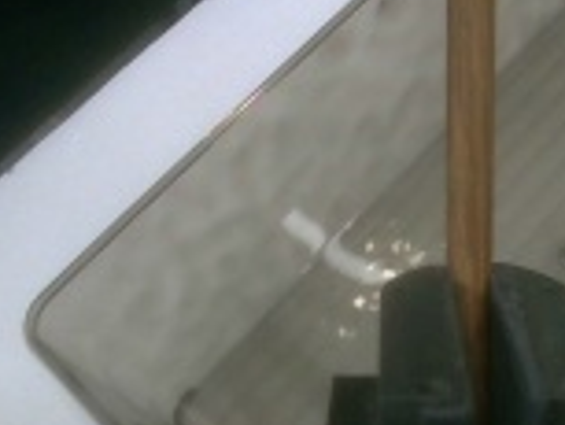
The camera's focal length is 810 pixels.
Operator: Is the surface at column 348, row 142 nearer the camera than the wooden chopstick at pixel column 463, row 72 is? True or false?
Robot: false
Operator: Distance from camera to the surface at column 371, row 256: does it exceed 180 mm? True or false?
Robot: true
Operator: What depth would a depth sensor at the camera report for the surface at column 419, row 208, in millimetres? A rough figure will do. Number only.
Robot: 288
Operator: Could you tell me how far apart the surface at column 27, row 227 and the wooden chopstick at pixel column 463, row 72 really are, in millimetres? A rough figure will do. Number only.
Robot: 297
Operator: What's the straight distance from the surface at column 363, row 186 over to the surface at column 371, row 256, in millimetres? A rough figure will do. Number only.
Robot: 26
